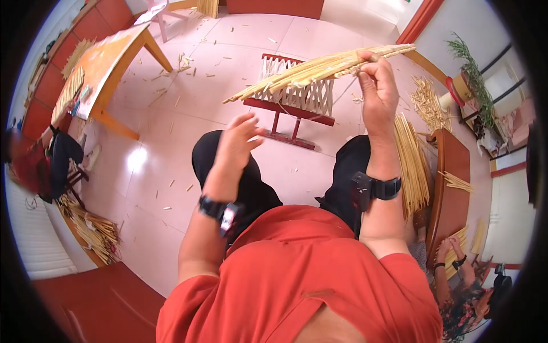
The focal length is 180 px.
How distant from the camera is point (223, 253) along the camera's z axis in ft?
0.979

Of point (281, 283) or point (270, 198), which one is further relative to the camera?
point (270, 198)

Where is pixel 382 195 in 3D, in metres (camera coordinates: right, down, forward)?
(0.189, 0.055, 0.259)

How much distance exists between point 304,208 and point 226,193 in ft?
0.716

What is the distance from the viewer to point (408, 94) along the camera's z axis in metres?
0.944

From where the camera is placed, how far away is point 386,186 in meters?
0.250

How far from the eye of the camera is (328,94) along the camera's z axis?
588mm

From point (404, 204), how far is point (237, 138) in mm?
951

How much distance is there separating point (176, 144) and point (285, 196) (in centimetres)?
63.9

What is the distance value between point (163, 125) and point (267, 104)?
0.682 m

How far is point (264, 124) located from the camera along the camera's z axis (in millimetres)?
905

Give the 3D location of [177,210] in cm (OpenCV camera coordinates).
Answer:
(-48.4, 23.4, 77.4)

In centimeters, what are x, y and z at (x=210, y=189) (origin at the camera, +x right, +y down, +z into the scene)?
(-12.0, 4.9, 31.7)

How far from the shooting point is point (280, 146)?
83.4cm

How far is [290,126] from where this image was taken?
2.865 feet

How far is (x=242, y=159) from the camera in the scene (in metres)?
0.347

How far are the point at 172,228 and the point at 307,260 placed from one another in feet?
2.583

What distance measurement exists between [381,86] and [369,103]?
1.29 inches

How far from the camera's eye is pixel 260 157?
835 mm
